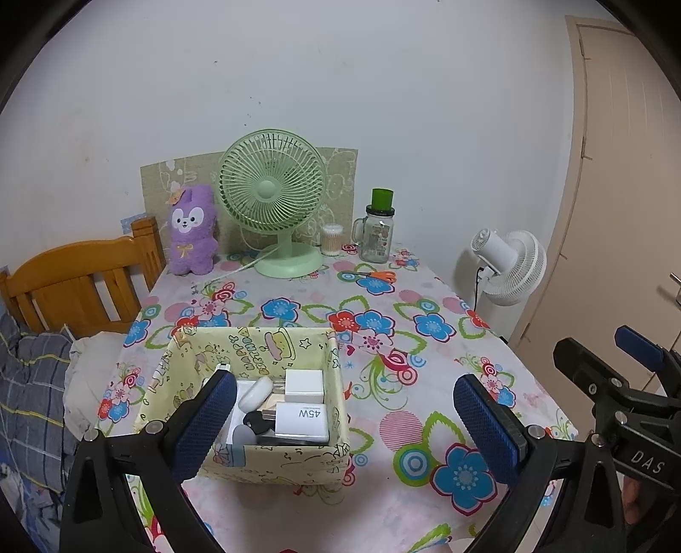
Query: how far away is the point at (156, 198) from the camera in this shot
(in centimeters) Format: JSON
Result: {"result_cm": 53.8}
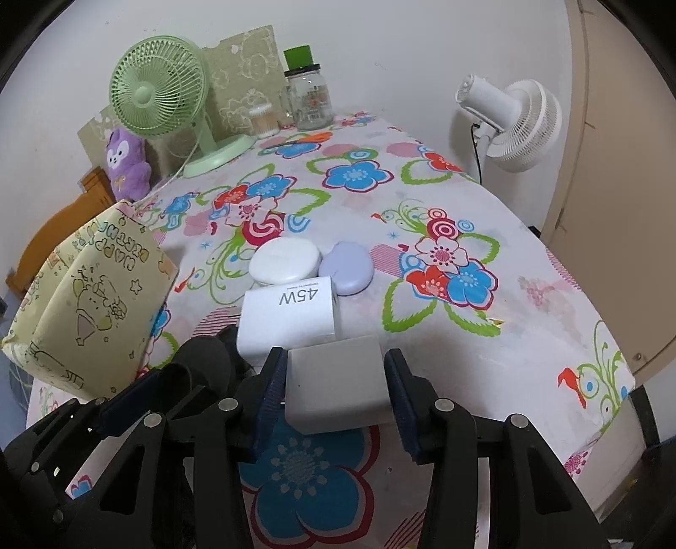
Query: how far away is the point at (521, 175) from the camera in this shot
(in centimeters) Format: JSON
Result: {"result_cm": 77.6}
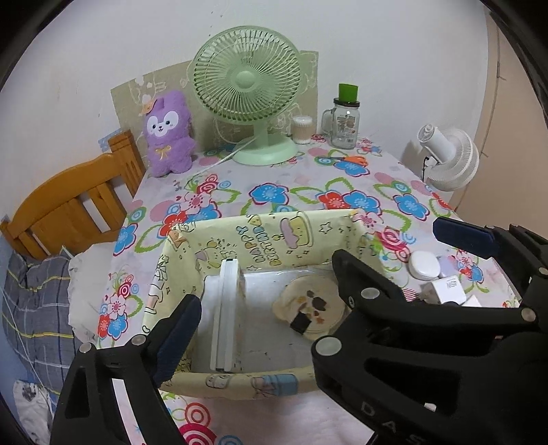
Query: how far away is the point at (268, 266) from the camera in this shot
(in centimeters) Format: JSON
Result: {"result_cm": 25.1}
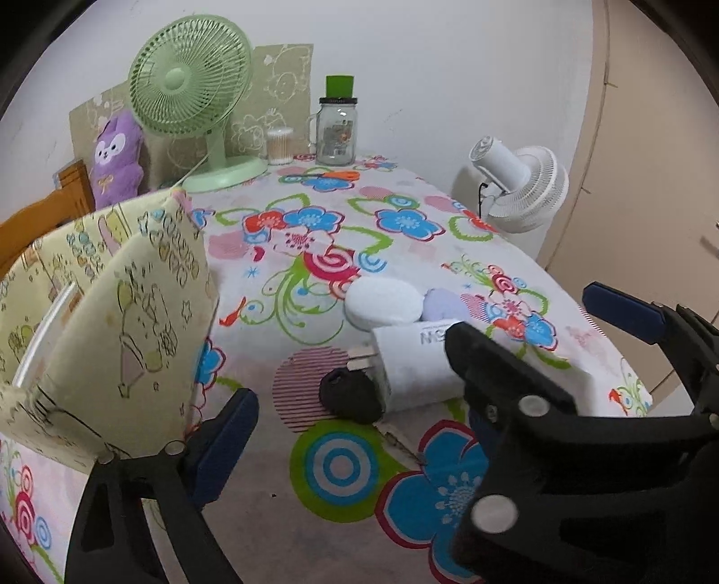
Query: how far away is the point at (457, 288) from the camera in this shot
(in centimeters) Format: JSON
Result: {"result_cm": 23.1}
